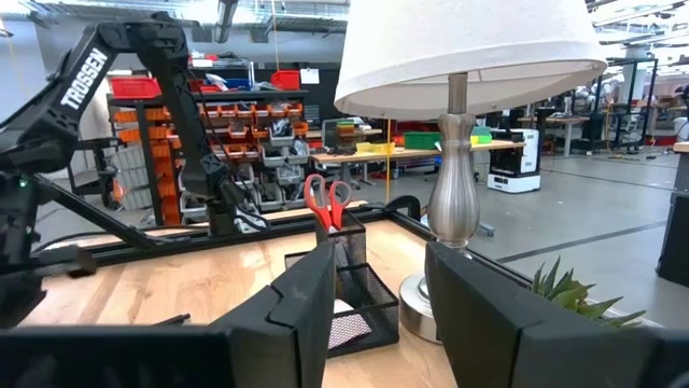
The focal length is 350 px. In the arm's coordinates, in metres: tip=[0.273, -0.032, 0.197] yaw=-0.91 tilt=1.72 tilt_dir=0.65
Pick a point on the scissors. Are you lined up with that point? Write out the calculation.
Scissors: pixel (328, 216)
Spot straight below the gripper: below the image
Offset right in the image ≈ -0.044 m
Offset up in the image ≈ 0.406 m
Image right, in the arm's axes = (cos(yaw), sin(yaw)) = (cos(-0.91), sin(-0.91)) = (0.614, -0.790)
Image up, in the arm's axes = (-sin(yaw), cos(yaw)) = (0.790, 0.614)
Move = offset right × image right + offset up × image up = -0.044 × (0.614, -0.790) + 0.406 × (0.790, 0.614) = (0.294, 0.284) m
Goal = tip + move = (0.273, -0.032) + (0.294, 0.284) = (0.567, 0.252) m
Length of the move = √(0.294² + 0.284²) = 0.409 m
Lined up (within 0.02 m)? 0.409 ≥ 0.02, so no
